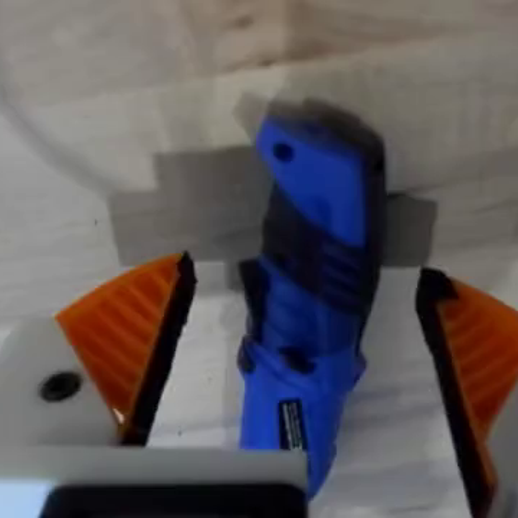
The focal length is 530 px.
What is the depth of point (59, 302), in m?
0.232
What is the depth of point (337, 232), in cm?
17.9
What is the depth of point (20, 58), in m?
0.176
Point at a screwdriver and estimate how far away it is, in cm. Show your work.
Location: (312, 311)
Edge pixels: (243, 289), (370, 306)
Apparent size = sqrt((370 - 243)^2 + (306 - 289)^2) = 128 px
Real size ≈ 5.0 cm
Distance = focal length * real size / apparent size = 530 * 5.0 / 128 = 20.7 cm
